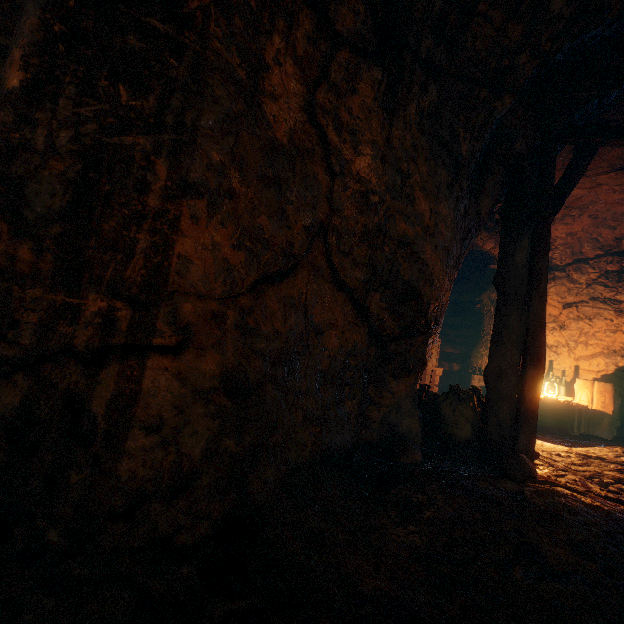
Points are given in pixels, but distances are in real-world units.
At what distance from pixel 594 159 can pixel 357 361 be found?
529 cm

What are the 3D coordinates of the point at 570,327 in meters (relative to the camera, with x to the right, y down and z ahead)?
(6.14, 0.36, 7.40)

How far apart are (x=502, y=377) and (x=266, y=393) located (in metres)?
3.20

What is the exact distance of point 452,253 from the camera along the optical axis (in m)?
3.55

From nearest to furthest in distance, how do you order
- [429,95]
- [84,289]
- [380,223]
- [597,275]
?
[84,289], [380,223], [429,95], [597,275]

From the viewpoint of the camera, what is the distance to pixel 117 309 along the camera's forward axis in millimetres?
1409

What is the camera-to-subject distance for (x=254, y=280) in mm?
1955

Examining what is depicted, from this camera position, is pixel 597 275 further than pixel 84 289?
Yes

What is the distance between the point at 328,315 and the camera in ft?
8.79

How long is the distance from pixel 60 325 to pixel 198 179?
0.94m

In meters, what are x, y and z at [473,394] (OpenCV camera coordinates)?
(2.13, 1.09, 4.11)

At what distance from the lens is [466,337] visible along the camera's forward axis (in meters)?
9.20

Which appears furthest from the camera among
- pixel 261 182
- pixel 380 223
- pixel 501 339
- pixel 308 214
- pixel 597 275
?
pixel 597 275

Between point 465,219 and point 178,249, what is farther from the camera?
point 465,219

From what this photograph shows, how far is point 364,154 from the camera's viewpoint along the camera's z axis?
2.58 metres

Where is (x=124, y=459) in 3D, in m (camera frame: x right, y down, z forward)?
(-0.75, 0.59, 1.24)

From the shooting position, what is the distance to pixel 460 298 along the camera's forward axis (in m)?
9.13

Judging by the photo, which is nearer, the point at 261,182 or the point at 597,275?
the point at 261,182

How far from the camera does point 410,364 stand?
356 centimetres

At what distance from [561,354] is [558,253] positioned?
2.42 metres

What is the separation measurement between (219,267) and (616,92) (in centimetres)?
486

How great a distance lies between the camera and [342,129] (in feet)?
7.98

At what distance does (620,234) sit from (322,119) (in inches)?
315
